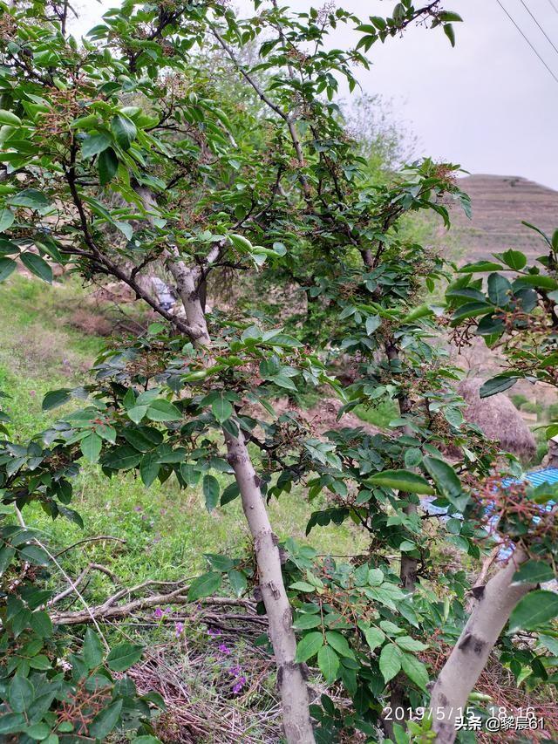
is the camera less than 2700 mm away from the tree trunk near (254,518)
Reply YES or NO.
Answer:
YES
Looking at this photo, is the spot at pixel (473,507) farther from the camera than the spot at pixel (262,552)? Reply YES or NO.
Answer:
NO
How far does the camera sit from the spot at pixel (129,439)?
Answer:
1093 mm
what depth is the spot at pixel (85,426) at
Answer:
1007 mm
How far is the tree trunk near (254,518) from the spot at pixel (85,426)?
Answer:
407 mm
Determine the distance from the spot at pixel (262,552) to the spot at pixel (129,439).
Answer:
354 mm
